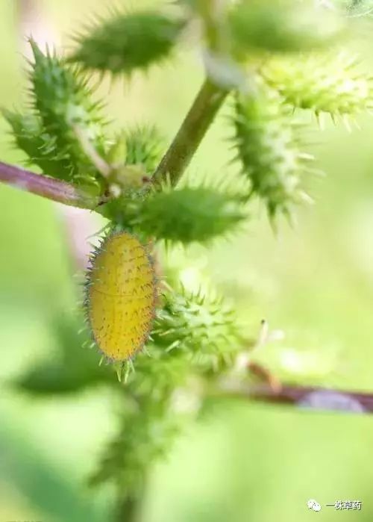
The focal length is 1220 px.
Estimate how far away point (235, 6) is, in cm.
12.1
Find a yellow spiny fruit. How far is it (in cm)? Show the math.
Pixel: (121, 296)
Endpoints: (118, 361), (123, 232)
Size in pixels = sqrt((123 - 118)**2 + (361 - 232)**2) = 129 px
Physical size ~ 1.4 cm
Depth = focal length * physical size / size in pixels = 1220 * 1.4 / 129 = 13.2 cm
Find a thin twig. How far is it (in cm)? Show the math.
Pixel: (190, 133)
Endpoints: (158, 184), (217, 86)
Size in pixels = sqrt((217 - 158)**2 + (184 - 86)**2) = 114 px
Physical size ~ 1.3 cm
Depth = focal length * physical size / size in pixels = 1220 * 1.3 / 114 = 13.9 cm
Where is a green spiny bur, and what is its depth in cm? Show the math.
Pixel: (67, 114)
Endpoints: (31, 39), (92, 183)
Size in pixels = sqrt((92 - 31)**2 + (183 - 39)**2) = 156 px
Physical size ~ 1.8 cm
Depth = focal length * physical size / size in pixels = 1220 * 1.8 / 156 = 14.1 cm
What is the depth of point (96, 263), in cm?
13.8
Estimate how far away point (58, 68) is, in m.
0.138
